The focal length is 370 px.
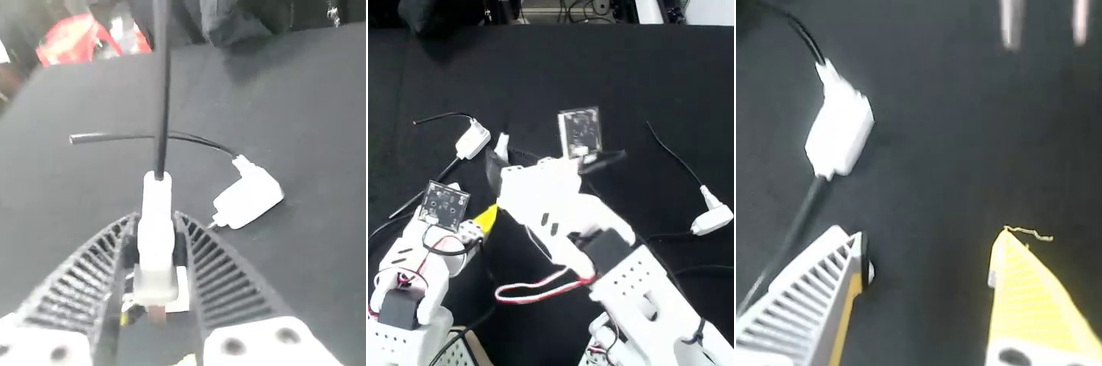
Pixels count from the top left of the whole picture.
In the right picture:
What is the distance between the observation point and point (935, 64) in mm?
282

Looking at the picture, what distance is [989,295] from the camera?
0.189 m

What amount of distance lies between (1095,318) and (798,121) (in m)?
0.220

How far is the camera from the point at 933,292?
0.192m

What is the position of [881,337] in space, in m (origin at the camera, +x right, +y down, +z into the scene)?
(-0.019, 0.077, 0.183)

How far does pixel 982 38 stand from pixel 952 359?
0.228 meters

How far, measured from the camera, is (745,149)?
0.839 ft

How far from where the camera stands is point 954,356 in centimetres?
17.5

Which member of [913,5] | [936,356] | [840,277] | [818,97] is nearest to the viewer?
[840,277]

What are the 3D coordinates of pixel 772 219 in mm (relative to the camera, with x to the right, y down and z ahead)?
(-92, 23, 224)

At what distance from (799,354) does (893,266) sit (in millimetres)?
127

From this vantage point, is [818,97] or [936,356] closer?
[936,356]

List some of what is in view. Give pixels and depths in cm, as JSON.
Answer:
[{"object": "worktop", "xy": [997, 137], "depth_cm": 24.2}, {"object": "loose plug", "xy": [840, 137], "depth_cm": 22.9}]

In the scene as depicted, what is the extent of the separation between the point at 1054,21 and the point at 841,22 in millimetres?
173

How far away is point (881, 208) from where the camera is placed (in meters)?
0.221

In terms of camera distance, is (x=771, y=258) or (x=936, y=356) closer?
(x=936, y=356)

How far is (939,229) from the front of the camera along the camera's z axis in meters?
0.210

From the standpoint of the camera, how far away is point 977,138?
0.796ft
